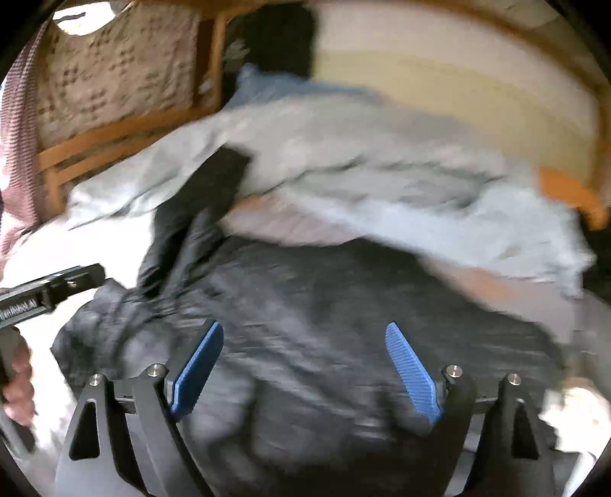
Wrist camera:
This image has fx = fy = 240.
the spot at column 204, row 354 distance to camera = 8.5 centimeters.
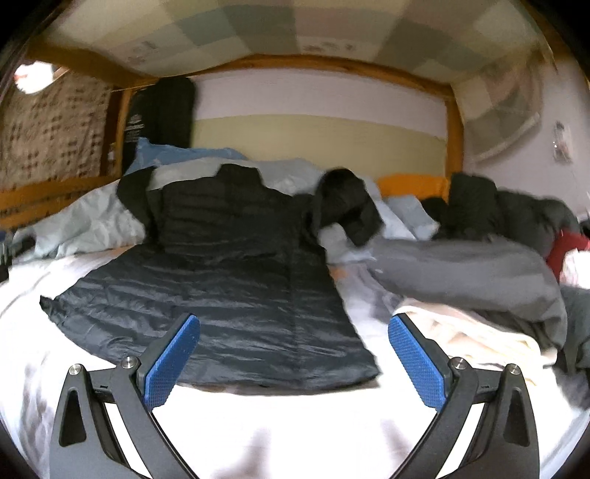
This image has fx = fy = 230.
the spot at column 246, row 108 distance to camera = 102.0 centimeters.
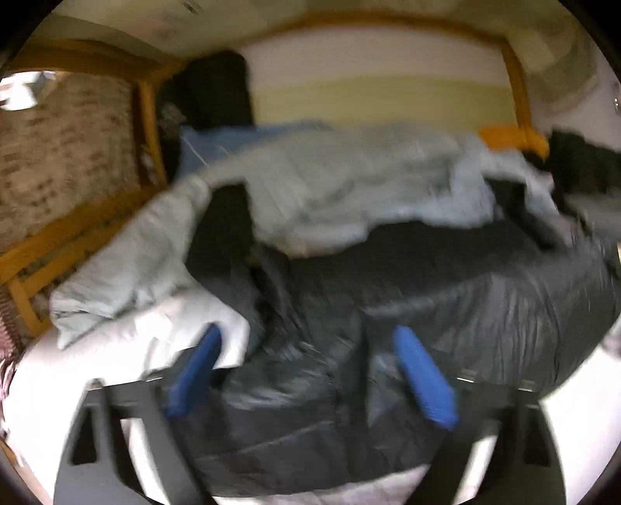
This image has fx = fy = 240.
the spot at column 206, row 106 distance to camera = 85.4 centimeters.
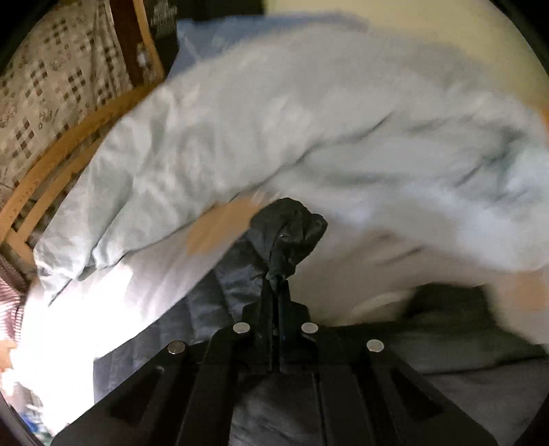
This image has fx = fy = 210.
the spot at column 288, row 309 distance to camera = 9.2 centimeters.
